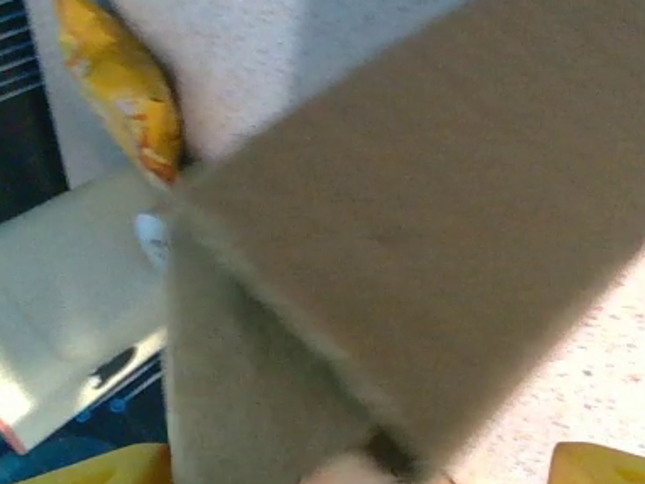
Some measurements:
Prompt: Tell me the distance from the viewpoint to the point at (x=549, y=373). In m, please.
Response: 0.318 m.

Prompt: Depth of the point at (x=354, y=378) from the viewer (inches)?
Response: 3.2 in.

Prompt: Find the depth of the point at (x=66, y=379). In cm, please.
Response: 45.7 cm.

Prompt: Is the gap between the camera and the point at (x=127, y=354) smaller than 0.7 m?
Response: Yes.

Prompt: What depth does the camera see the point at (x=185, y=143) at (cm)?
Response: 48.3 cm.

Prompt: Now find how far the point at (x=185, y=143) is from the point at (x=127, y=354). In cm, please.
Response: 16.6 cm.

